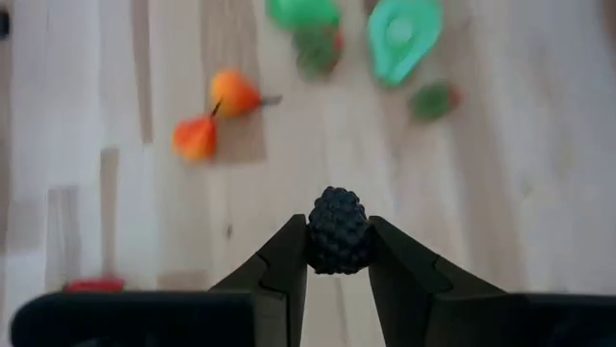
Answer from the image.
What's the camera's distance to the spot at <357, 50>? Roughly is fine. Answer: 25 cm.
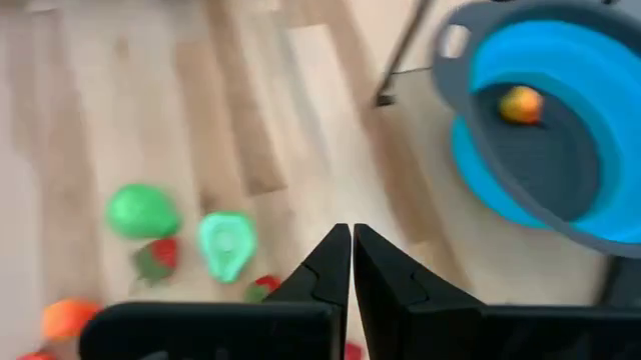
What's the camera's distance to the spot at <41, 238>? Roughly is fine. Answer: 28 cm.
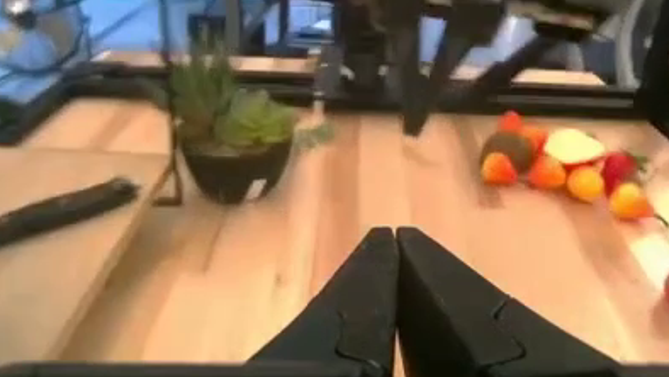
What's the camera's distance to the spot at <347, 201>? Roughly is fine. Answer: 50 cm.
